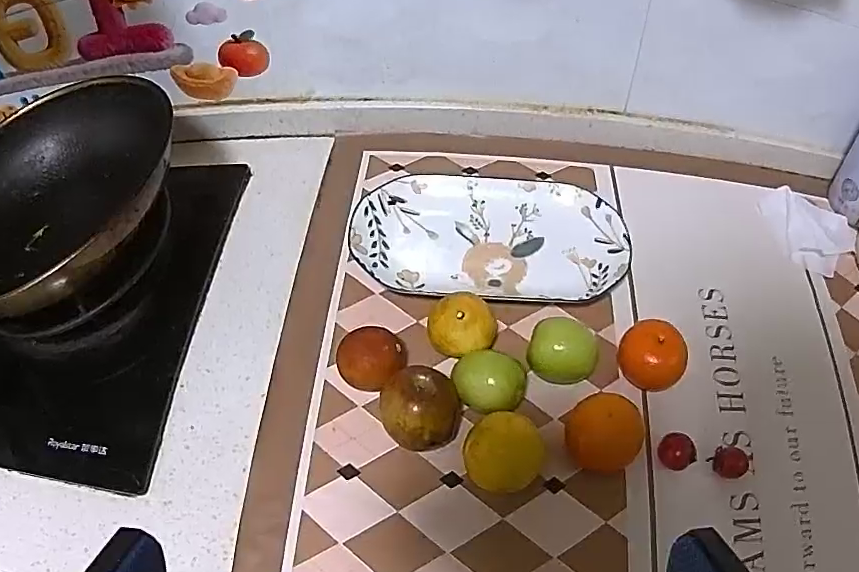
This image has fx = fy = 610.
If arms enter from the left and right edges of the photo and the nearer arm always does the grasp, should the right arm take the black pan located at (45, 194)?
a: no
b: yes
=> a
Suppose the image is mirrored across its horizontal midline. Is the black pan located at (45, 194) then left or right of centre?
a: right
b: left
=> b
